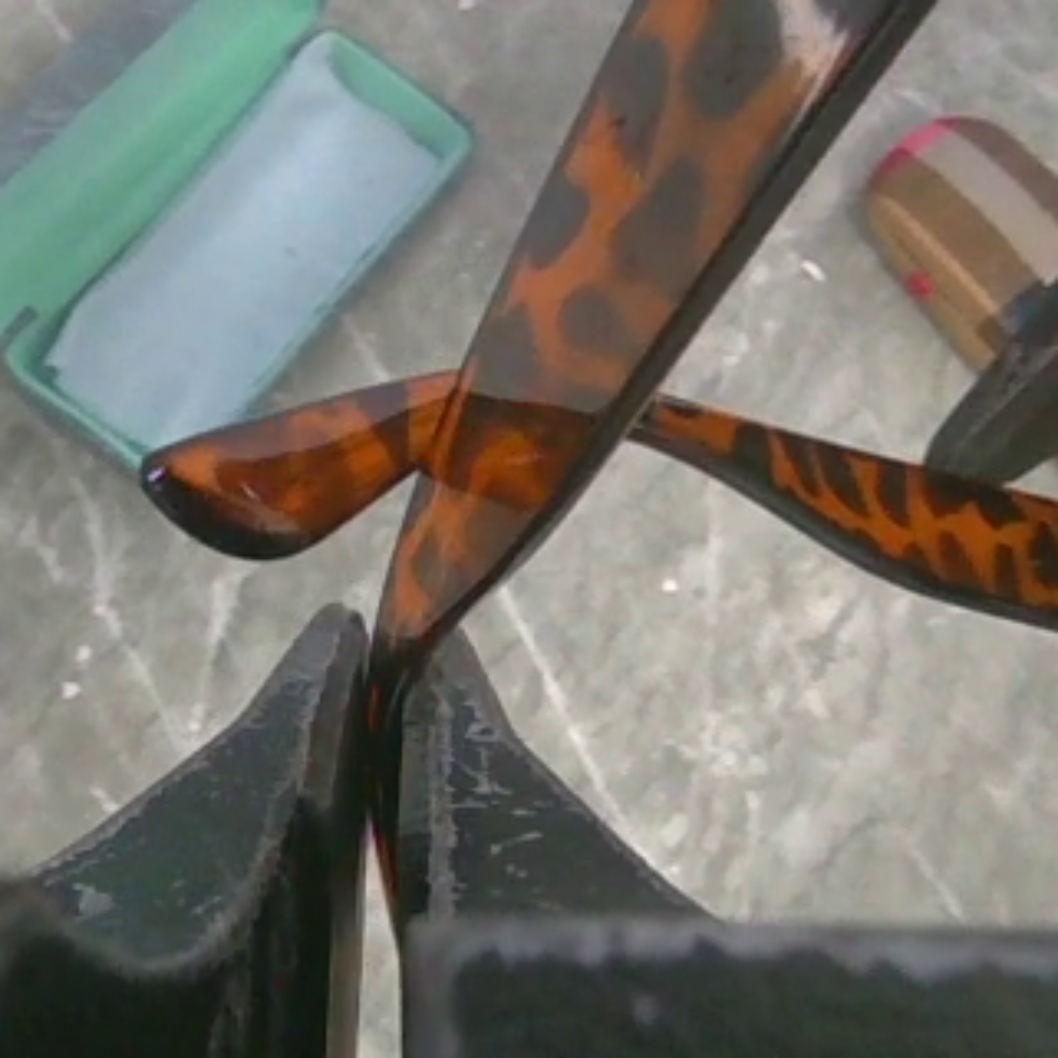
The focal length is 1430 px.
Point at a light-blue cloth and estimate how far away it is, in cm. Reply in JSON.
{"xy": [182, 331], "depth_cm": 42.8}
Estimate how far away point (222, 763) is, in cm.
10.1
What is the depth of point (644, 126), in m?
0.081
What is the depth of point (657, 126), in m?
0.080
